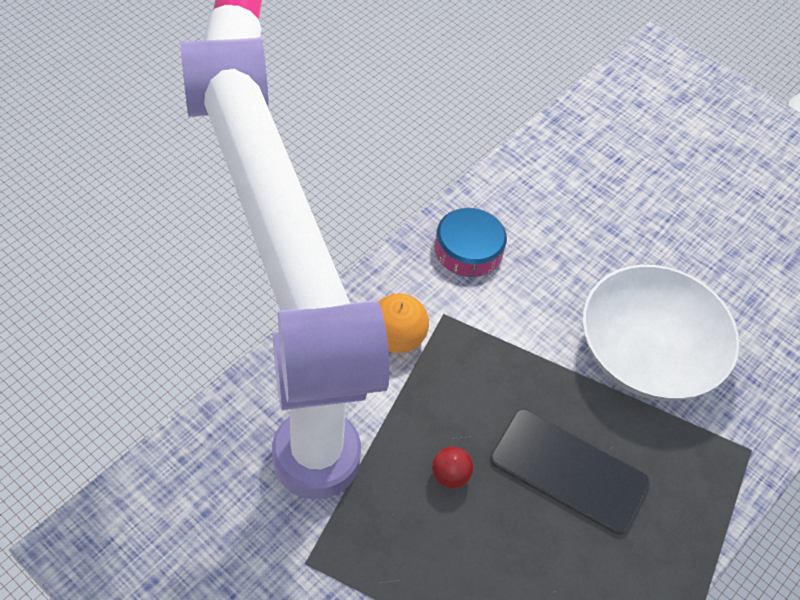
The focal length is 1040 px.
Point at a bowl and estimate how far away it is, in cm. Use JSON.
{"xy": [660, 332], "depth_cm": 121.6}
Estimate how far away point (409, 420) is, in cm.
112.8
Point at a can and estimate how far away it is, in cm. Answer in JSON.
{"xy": [470, 242], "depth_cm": 122.9}
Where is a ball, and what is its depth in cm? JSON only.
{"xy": [452, 467], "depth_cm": 105.6}
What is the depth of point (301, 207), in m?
0.852
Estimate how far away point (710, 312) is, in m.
1.195
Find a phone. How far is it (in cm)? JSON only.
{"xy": [570, 471], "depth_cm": 110.0}
